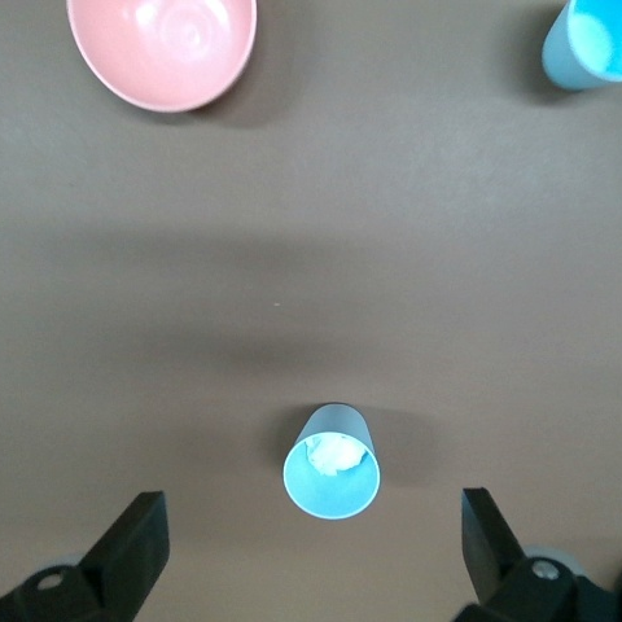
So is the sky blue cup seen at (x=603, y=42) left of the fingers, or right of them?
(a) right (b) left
(a) right
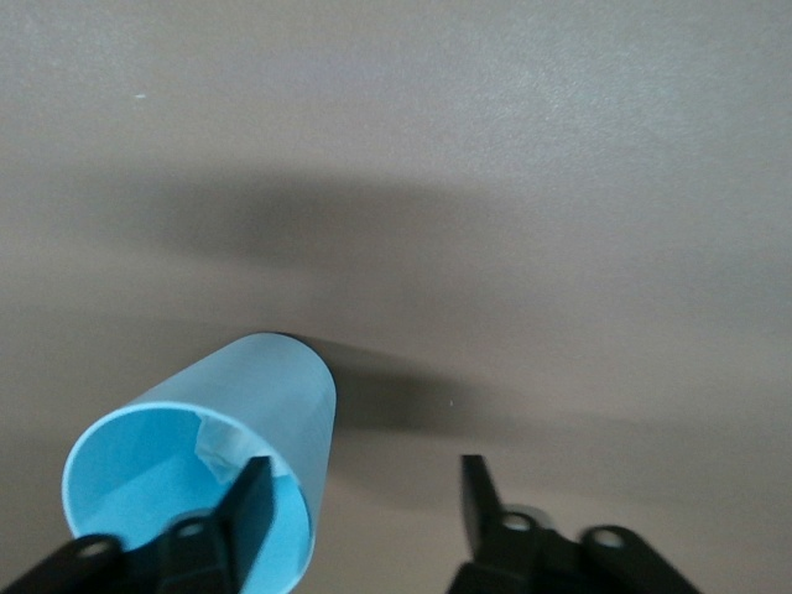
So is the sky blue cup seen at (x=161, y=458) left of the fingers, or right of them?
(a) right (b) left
(b) left
